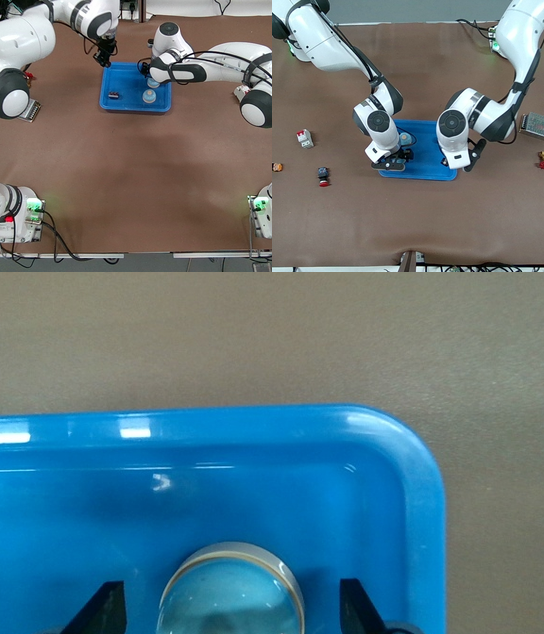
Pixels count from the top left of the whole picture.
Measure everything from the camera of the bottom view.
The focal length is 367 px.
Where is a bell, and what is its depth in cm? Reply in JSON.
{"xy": [230, 608], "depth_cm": 13.5}
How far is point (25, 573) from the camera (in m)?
0.180
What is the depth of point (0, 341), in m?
0.179
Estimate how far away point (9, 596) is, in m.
0.181
